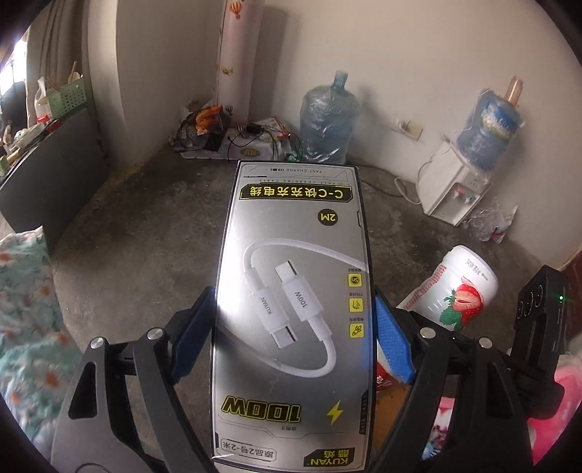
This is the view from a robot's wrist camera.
* **sensor-to-surface at (348, 78) distance:** 90 cm
* **depth reading for the surface at (336, 368):** 9 cm
* **the surface at (169, 208) range from camera:** 78 cm
* **the surface at (402, 175) z distance from camera:** 121 cm
* **viewer distance to the surface at (347, 397):** 8 cm
* **range to the surface at (385, 258):** 82 cm
* **the surface at (303, 383) camera range:** 8 cm
* **the surface at (385, 258) to the surface at (348, 78) dist:** 87 cm
